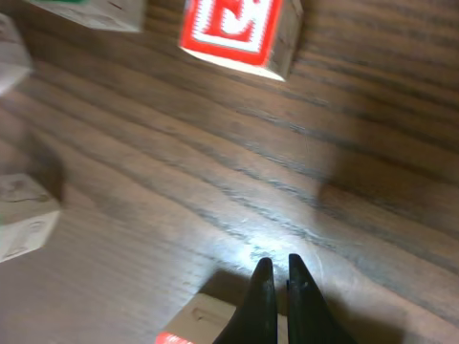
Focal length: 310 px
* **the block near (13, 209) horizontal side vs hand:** left
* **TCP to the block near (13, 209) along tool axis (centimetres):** 4.4
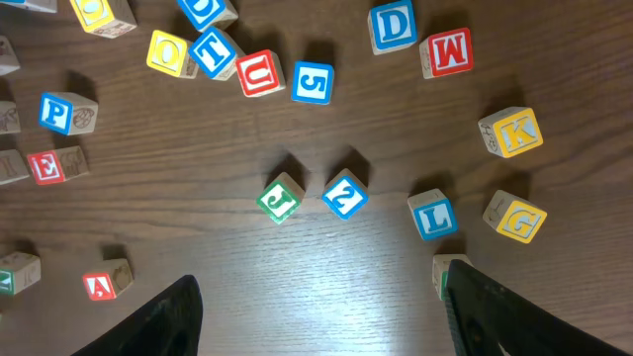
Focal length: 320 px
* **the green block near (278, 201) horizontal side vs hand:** left
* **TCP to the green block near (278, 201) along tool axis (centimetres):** 17.2
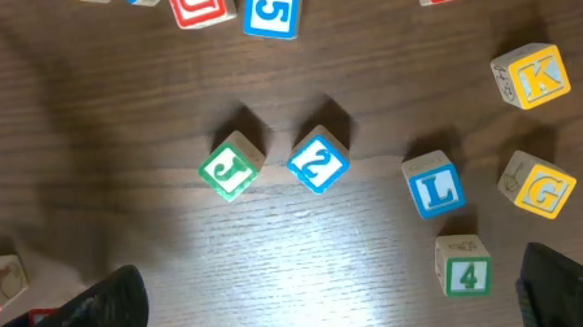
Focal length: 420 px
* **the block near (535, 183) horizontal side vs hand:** right
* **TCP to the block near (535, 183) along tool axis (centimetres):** 15.7
